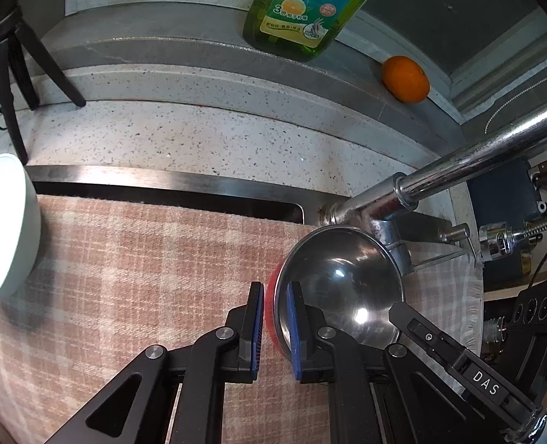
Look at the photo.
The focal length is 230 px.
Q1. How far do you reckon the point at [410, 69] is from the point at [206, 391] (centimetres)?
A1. 35.4 cm

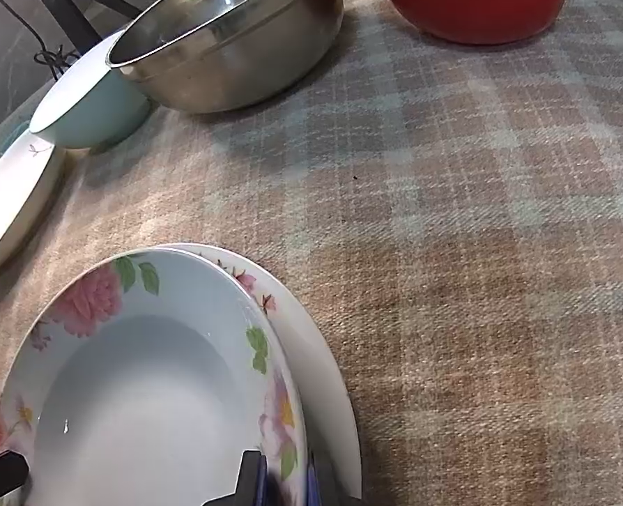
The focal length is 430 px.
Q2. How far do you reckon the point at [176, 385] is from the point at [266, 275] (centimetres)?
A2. 6.0 cm

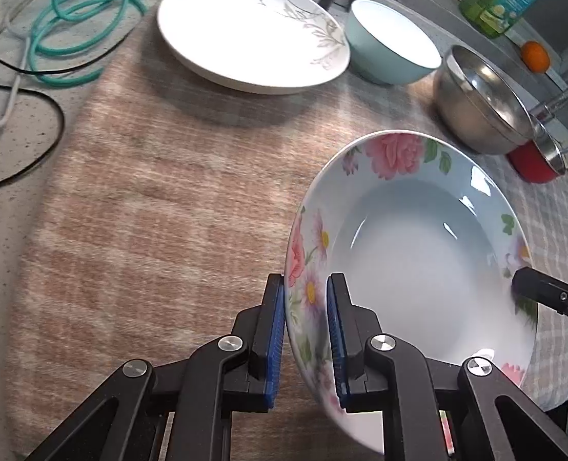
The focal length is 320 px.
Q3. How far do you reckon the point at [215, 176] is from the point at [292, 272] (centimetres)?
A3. 11.3 cm

